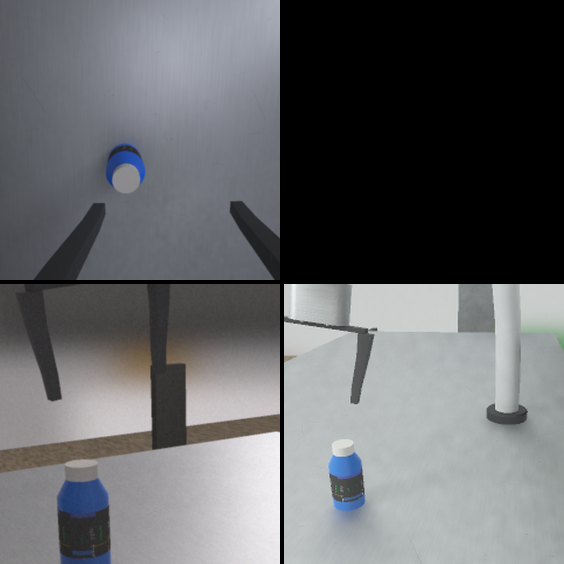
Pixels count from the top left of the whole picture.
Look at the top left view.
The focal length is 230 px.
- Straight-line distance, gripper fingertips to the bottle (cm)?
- 7.7 cm
